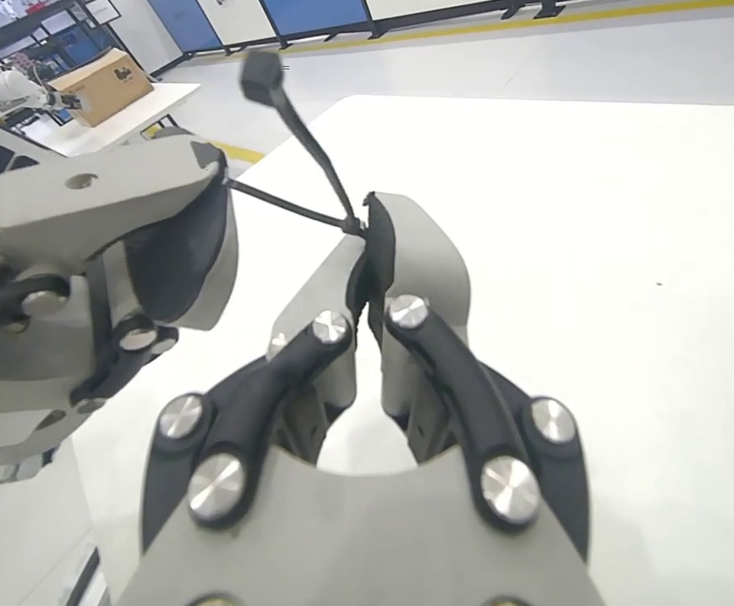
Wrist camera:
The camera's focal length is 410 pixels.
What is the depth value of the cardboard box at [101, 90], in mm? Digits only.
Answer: 1360
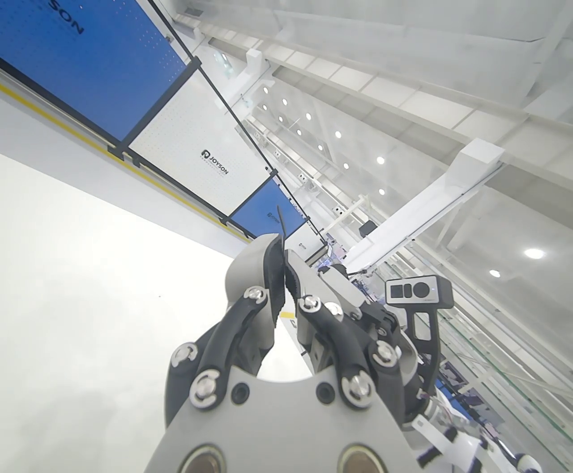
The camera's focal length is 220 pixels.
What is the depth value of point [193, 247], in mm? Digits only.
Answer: 555
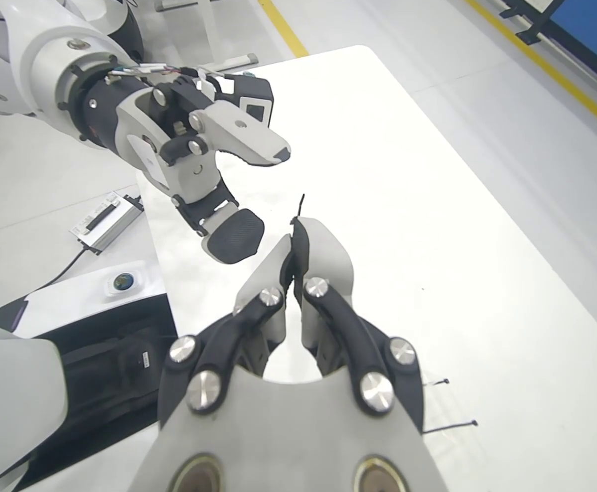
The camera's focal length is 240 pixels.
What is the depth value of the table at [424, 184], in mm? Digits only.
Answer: 415
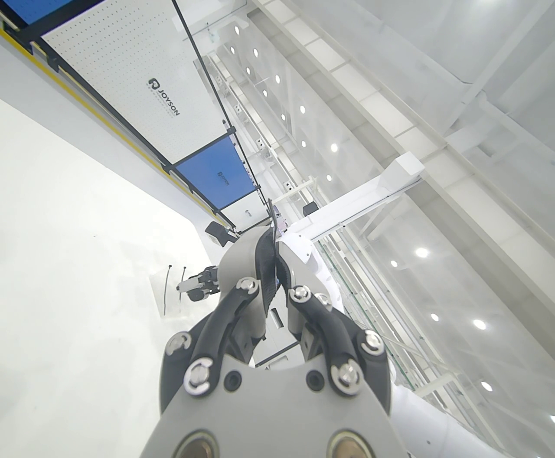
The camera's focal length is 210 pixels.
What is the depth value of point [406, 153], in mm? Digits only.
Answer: 2580
